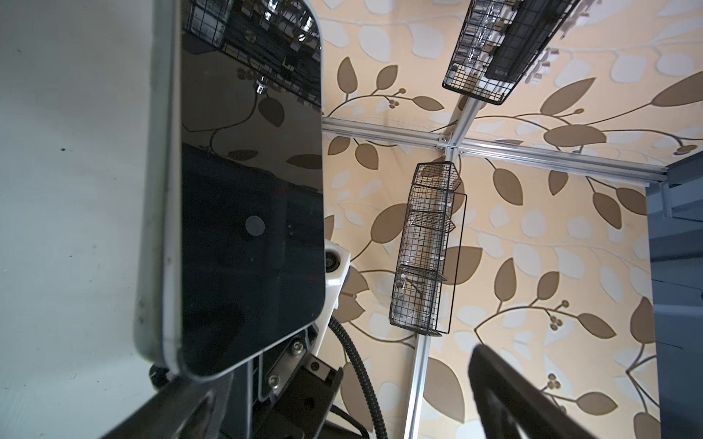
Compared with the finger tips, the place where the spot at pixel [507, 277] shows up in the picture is higher.
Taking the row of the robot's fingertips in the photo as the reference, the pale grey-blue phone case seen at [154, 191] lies above it.
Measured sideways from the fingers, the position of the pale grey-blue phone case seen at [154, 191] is 0.05 m to the left.
